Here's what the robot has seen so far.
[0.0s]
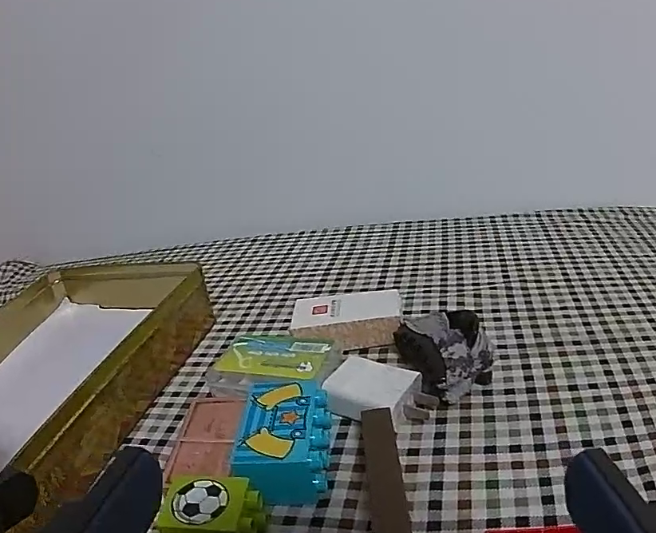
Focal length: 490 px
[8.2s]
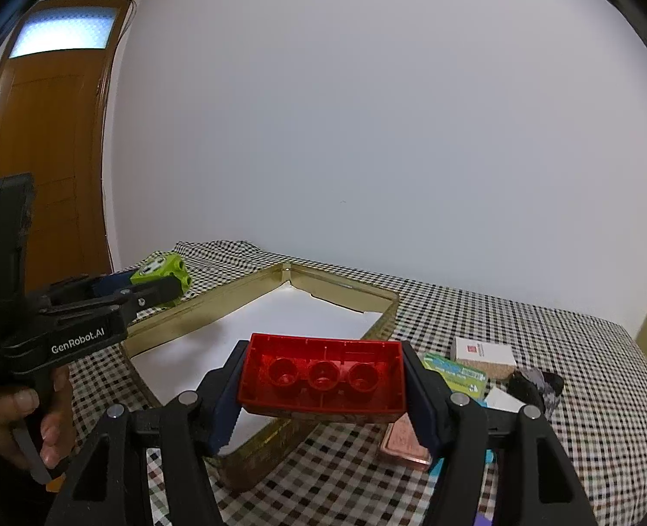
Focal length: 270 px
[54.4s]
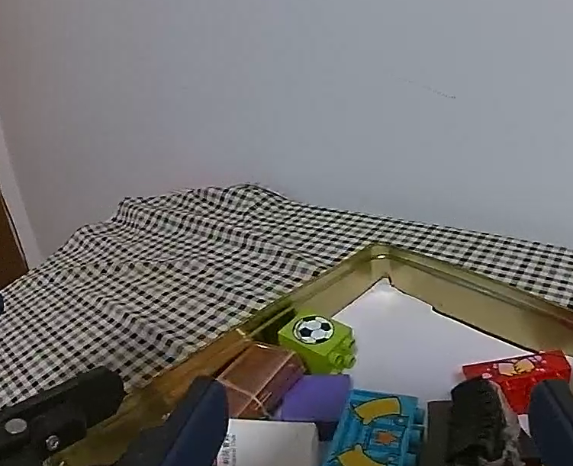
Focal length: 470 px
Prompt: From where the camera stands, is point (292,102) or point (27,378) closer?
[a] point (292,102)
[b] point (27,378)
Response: [b] point (27,378)

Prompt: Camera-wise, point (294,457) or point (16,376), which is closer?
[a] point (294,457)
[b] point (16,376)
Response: [a] point (294,457)

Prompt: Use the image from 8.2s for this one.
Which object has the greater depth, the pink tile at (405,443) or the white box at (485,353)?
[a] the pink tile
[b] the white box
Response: [b] the white box

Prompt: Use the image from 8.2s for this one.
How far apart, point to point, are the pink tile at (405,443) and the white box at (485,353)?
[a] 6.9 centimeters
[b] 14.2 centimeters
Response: [b] 14.2 centimeters

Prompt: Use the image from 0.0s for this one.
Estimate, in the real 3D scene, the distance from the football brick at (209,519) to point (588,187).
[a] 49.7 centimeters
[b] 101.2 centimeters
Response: [a] 49.7 centimeters

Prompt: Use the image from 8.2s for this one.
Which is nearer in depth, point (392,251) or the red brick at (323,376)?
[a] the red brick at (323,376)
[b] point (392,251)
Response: [a] the red brick at (323,376)

